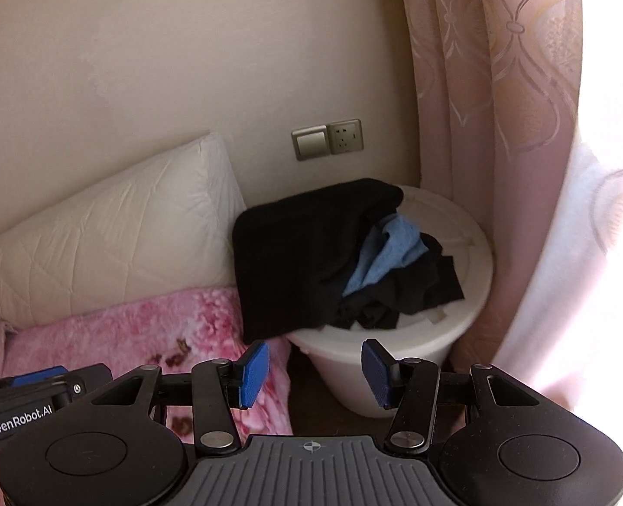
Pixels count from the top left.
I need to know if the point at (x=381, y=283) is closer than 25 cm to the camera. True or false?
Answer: False.
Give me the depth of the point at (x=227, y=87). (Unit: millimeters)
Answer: It's roughly 715 mm from the lens.
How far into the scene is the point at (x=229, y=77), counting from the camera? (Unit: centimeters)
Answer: Around 70.0 cm.
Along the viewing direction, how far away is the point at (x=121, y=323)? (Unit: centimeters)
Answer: Roughly 71.3 cm.
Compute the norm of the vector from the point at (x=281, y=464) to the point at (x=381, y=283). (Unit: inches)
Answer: Straight line: 21.2 in.
